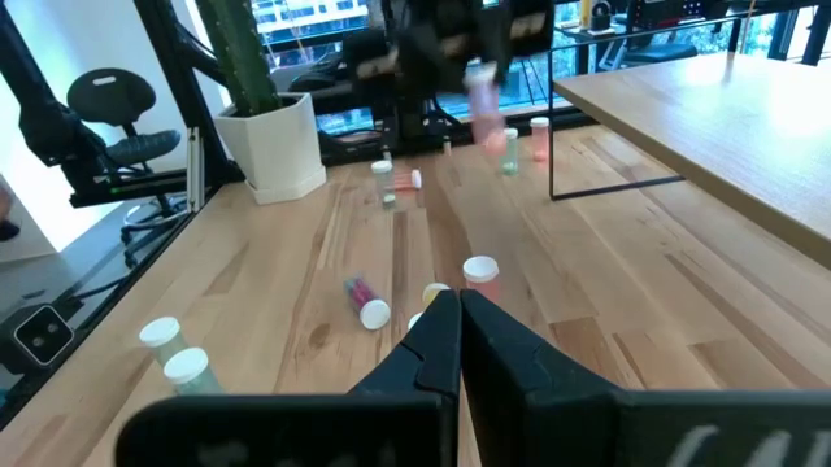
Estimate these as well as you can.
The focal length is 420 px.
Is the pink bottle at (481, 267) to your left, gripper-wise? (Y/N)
N

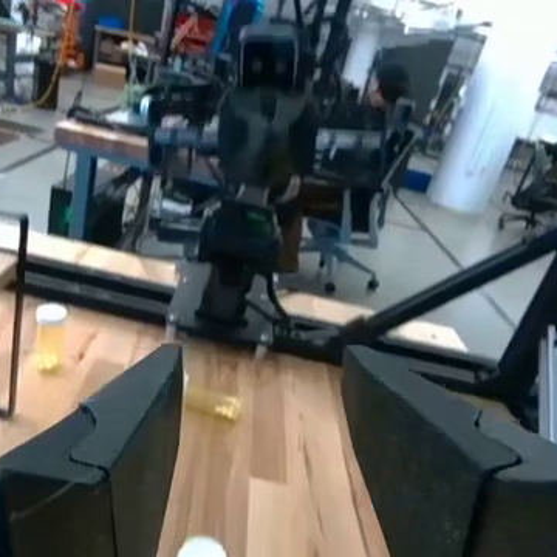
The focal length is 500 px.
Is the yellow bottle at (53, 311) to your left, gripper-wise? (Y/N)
Y

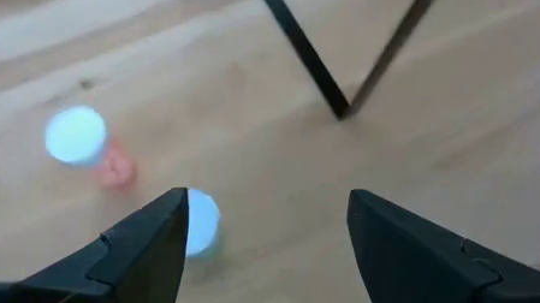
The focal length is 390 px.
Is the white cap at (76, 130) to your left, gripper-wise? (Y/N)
Y

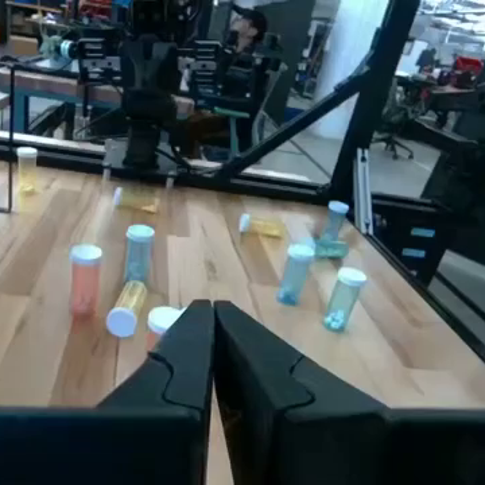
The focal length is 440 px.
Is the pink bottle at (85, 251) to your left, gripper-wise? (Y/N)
Y

